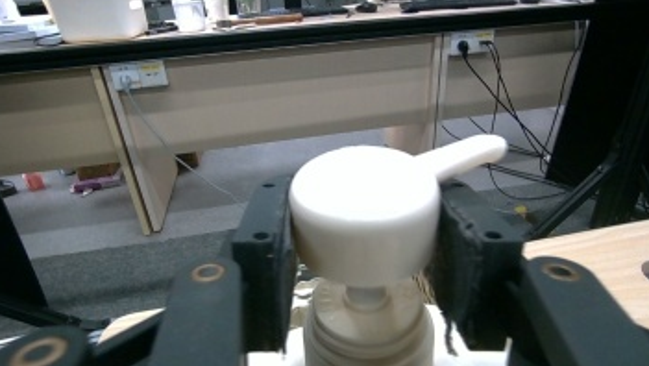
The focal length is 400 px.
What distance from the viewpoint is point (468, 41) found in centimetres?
145.4

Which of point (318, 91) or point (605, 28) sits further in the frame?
point (318, 91)

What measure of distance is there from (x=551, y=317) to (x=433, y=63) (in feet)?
5.073

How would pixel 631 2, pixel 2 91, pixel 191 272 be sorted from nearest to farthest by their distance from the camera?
1. pixel 191 272
2. pixel 631 2
3. pixel 2 91

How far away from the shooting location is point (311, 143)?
238.1 cm

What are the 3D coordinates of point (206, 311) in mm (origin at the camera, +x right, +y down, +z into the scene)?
(-19, 20, 63)

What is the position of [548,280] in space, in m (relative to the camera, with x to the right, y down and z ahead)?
(0.039, 0.017, 0.069)

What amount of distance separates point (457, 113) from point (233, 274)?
5.465 feet

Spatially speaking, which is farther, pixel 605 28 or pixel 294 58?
pixel 294 58

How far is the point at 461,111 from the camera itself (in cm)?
160.9

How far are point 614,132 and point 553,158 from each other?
19.5cm

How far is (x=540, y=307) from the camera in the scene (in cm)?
6.4

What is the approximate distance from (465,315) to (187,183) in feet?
6.766

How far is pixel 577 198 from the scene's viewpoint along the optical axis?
133.8 cm

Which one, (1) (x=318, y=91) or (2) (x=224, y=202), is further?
(2) (x=224, y=202)

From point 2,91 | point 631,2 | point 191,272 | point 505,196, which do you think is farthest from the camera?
point 505,196

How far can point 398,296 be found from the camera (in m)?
0.098

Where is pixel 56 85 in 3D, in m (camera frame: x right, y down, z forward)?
(-0.892, -0.323, 1.328)

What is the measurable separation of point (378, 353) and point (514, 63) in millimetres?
1714

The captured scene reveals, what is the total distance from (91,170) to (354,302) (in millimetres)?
2267

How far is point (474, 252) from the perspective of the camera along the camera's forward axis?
7.7 cm

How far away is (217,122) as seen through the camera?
1491 mm

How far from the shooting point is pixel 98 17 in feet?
4.175
